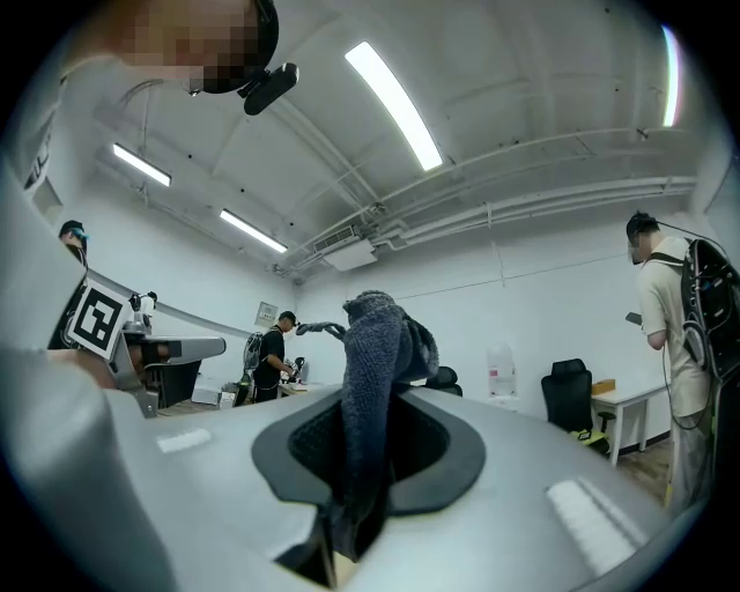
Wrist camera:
> I'd like the distance from the camera to pixel 507,394.
It's about 1.2m away.
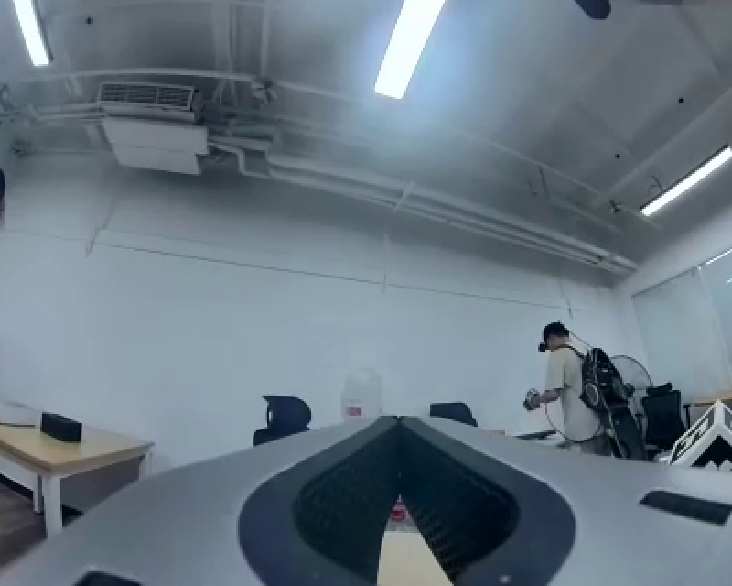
> I'd like the distance from the camera to pixel 365,235.
It's about 2.6m away.
